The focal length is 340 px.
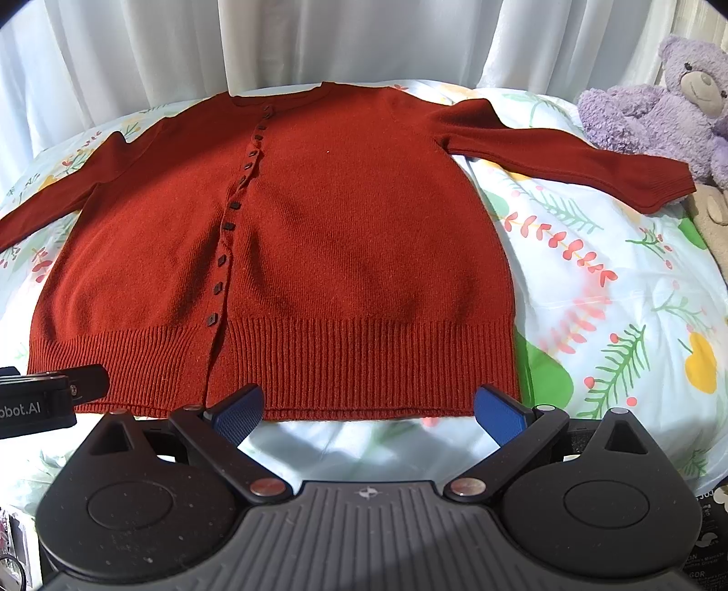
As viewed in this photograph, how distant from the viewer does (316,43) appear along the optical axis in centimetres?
47.9

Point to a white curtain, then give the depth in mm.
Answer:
[364, 41], 482 mm

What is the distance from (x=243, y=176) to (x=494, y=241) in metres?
0.271

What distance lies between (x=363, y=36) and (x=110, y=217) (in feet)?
1.703

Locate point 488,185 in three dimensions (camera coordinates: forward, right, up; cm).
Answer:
(33.9, 13.0, 13.8)

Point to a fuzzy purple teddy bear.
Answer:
(659,108)

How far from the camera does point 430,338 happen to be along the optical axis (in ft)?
0.787

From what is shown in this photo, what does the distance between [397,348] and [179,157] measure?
1.266 feet

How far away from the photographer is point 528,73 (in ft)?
1.684

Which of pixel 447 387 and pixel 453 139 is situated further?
pixel 453 139

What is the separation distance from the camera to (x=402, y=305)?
0.253 meters

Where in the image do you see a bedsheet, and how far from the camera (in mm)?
[614,318], 250 mm

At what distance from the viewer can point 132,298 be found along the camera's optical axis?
0.250 m

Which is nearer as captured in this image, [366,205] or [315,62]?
[366,205]

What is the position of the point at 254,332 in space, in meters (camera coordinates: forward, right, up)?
(0.236, -0.084, -0.016)

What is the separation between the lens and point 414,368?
0.227 meters

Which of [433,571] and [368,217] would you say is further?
[368,217]

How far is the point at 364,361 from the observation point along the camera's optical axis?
0.229 meters

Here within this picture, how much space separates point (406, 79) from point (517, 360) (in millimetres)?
595

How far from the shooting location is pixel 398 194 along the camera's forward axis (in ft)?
1.067
